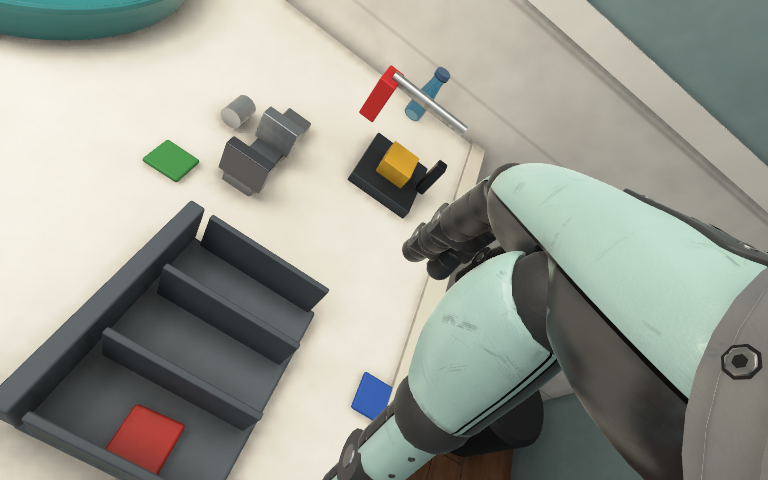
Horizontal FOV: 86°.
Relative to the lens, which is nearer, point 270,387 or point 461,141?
point 270,387

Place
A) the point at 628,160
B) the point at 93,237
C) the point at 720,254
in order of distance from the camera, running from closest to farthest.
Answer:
the point at 720,254 → the point at 93,237 → the point at 628,160

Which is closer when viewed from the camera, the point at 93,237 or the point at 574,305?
the point at 574,305

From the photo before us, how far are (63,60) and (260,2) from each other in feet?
1.466

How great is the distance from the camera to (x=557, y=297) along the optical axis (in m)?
0.076

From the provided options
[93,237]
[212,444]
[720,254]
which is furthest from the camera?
[93,237]

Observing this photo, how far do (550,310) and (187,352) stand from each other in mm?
486

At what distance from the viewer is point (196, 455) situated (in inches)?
16.91

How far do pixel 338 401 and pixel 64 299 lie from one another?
0.340 metres

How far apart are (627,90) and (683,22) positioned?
0.141 metres

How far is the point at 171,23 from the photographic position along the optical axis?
73.7 centimetres

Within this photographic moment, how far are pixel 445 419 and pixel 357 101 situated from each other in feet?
2.877

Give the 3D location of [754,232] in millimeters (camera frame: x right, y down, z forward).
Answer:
(878, -18, 977)

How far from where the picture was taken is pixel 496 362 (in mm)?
87

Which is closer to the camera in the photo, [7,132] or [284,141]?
[7,132]

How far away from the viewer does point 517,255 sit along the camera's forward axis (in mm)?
93

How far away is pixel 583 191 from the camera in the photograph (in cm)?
9.3

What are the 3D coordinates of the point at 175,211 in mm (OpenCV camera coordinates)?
(-286, -39, 566)

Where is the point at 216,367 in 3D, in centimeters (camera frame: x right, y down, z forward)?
(-19.5, 14.9, 48.1)

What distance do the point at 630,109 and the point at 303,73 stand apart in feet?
2.285

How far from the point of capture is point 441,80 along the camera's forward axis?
2.916ft

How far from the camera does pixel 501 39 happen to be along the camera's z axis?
86.7cm

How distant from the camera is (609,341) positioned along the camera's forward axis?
0.206 ft
